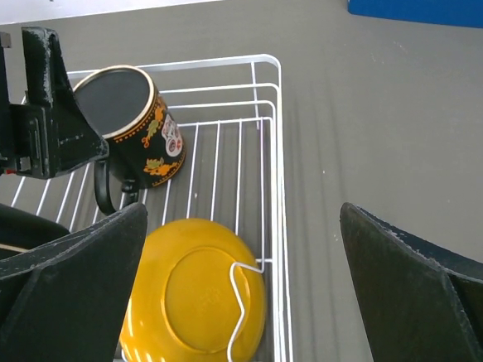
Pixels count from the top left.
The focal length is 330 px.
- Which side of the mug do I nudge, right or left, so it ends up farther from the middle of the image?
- Right
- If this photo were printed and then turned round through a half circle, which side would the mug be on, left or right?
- Right
